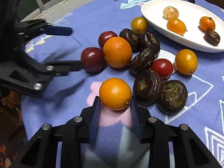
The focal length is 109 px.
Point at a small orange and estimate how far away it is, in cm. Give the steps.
Location: (115, 93)
Opposite edges: (115, 77), (115, 110)
Span in the image = 110 - 77 = 33 px
Physical span ~ 3.5 cm
Depth = focal length * physical span / span in the image = 109 * 3.5 / 33 = 11.6 cm
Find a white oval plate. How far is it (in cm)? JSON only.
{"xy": [152, 11], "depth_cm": 24.8}
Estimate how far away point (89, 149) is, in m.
0.100
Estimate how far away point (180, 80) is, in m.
0.137
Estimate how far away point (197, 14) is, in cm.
23.3
